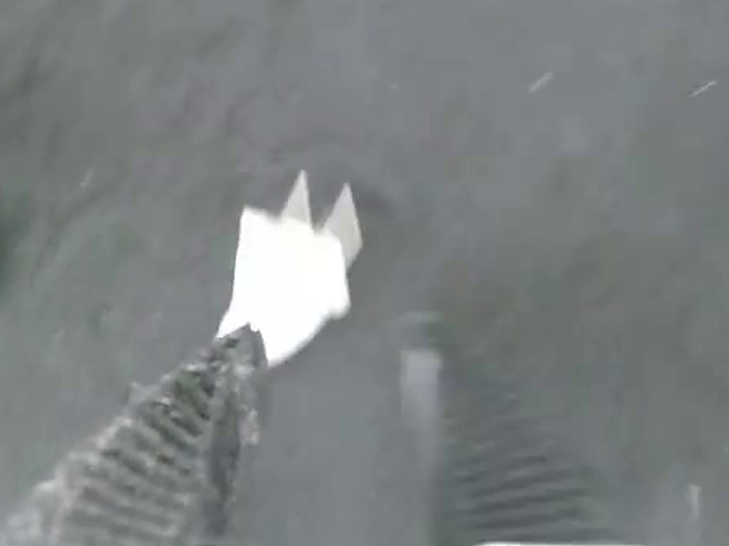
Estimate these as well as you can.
- What distance is the white plug near (293,268) from the camera at? Round it. Tell me briefly.
- From the viewpoint of this photo, the white plug near (293,268) is 7 inches away.
- Does the spot at (382,377) fall at a range of less than 4 inches from the camera?
- No
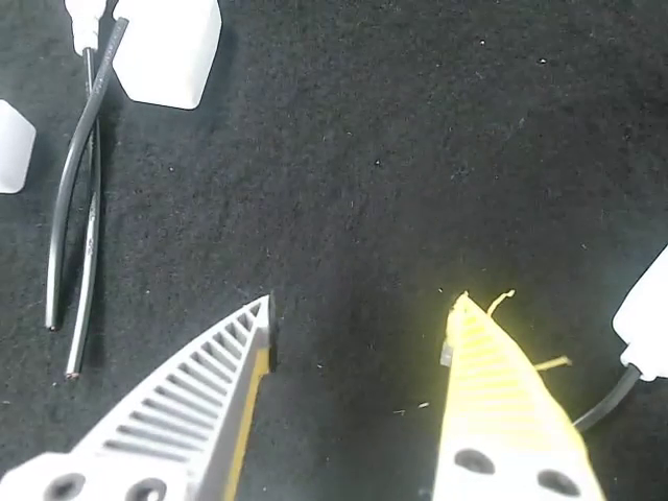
- What distance is the spot at (242,20) from the camera at? Round it. Tell me briefly.
- From the viewpoint of this photo, the spot at (242,20) is 9 inches away.
- Does the white socket block near (168,47) fall at a range of less than 20 inches from the camera?
- Yes
